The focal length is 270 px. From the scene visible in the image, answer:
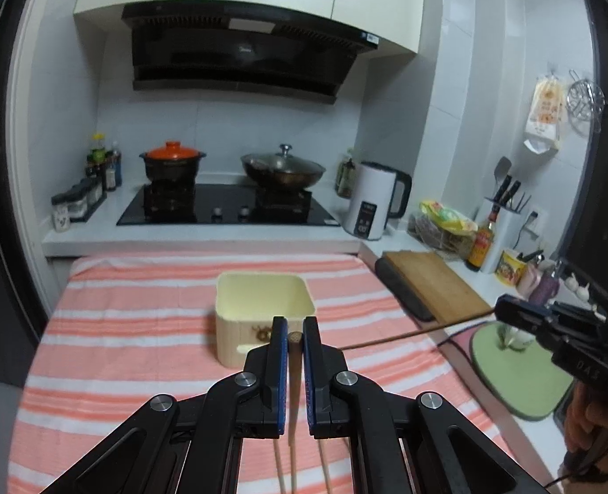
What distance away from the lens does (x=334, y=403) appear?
0.07 meters

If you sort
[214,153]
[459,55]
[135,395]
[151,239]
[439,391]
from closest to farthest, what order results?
1. [135,395]
2. [439,391]
3. [151,239]
4. [459,55]
5. [214,153]

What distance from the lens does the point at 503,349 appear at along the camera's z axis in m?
0.47

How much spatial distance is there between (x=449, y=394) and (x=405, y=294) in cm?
28.9

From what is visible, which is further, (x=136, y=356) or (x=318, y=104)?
(x=318, y=104)

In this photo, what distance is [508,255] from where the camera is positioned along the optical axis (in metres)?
0.79

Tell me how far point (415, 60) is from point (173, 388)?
127.8 centimetres

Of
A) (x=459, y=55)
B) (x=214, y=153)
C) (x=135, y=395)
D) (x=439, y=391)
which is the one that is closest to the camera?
(x=135, y=395)

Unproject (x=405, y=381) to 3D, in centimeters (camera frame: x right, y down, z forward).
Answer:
(20.4, 26.4, 47.0)

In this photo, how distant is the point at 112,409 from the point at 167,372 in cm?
12.5

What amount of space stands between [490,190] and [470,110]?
32.4 cm

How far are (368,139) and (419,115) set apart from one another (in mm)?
360

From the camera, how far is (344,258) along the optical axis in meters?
0.87

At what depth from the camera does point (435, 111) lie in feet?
2.77

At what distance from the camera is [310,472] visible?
293mm

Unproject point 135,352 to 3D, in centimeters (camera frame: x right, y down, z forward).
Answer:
(-31.2, 19.5, 40.9)

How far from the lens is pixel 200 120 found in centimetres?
105.8

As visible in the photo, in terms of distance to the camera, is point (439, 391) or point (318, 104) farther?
point (318, 104)

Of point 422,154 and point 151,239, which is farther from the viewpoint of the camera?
point 422,154

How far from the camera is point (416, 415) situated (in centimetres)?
6.1

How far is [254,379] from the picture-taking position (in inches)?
2.96

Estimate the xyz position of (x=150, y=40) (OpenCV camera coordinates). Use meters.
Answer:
(-0.542, -0.761, 0.659)

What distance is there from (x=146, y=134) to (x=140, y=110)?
0.12 m
